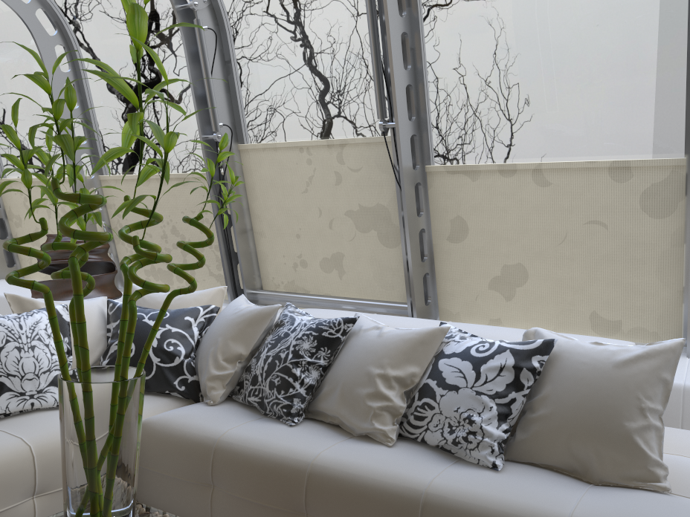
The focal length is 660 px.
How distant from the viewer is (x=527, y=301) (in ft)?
13.2

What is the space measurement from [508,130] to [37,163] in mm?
4509

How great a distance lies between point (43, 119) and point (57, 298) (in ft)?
7.17

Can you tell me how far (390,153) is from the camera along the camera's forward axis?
13.7 ft

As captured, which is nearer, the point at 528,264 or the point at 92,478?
the point at 92,478

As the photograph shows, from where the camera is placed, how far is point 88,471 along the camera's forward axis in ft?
4.99

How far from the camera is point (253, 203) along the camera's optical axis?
4.88m

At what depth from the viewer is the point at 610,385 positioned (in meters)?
2.32

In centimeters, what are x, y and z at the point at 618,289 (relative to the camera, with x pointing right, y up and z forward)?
(153, -17, 371)

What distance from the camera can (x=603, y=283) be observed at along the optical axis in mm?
3738

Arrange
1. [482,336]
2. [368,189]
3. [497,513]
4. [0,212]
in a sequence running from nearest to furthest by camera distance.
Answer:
[497,513] → [482,336] → [368,189] → [0,212]

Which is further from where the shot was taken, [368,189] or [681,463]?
[368,189]

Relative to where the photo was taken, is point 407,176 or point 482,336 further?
point 407,176

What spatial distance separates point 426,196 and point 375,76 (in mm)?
827

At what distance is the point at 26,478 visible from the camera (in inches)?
96.5

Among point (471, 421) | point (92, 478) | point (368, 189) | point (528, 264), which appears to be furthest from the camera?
point (368, 189)

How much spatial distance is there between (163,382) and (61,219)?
1.84 meters

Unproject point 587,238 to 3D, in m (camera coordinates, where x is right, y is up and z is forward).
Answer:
(1.36, 0.11, 3.71)

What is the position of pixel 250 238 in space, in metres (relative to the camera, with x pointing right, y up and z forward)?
(-0.71, 0.15, 5.00)

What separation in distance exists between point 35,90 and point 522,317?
15.3 ft

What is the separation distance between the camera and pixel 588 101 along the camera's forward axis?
355cm

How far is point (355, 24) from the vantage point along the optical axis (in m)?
4.10

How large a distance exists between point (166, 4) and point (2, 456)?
3.47 m
